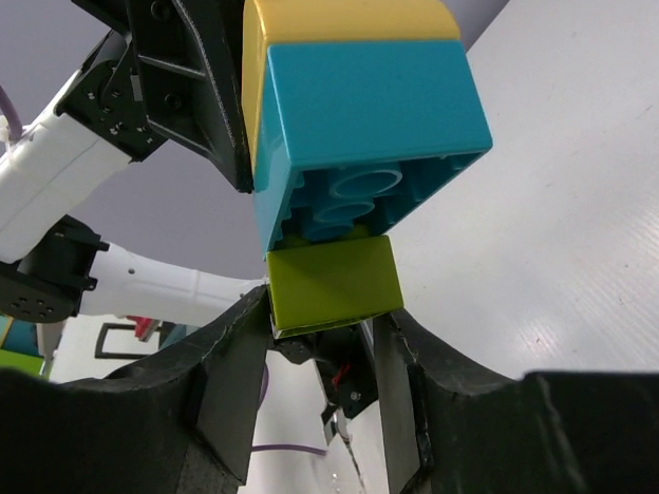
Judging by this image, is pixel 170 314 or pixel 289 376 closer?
pixel 170 314

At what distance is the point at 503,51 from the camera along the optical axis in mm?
558

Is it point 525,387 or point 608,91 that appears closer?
point 525,387

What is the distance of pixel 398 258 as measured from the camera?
1.900 ft

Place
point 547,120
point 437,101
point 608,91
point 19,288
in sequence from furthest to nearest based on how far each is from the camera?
point 547,120, point 608,91, point 19,288, point 437,101

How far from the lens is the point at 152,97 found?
15.1 cm

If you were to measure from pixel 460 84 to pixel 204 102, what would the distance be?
91 mm

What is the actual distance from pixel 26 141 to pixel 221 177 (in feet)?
1.45

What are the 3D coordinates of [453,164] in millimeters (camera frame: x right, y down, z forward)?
(21, -14, 69)

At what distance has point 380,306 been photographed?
10.1 cm

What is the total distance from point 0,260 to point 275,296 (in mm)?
368

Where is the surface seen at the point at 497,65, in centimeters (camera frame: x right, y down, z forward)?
(23.0, -24.7, 55.5)

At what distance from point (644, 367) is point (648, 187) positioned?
15.5 centimetres

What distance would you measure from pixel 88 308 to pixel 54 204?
0.14 m

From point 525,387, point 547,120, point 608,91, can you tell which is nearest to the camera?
point 525,387

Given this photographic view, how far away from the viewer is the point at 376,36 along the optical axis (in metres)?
0.06

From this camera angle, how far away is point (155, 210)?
0.72m

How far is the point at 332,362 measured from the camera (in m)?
0.57

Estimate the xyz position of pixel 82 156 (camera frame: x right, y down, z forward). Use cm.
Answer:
(-16.7, -6.1, 28.0)

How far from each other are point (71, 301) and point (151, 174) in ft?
1.10

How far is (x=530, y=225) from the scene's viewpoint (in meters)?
0.43

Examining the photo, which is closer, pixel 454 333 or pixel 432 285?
pixel 454 333

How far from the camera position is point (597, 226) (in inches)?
14.79
